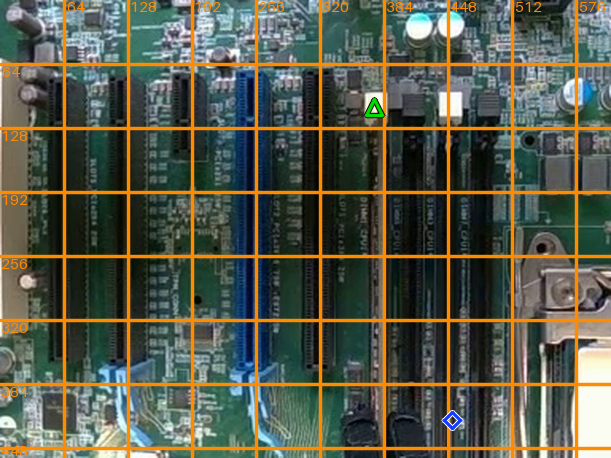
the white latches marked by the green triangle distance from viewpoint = 18 cm
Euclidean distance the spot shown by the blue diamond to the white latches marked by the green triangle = 10 cm
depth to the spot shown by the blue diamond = 18 cm
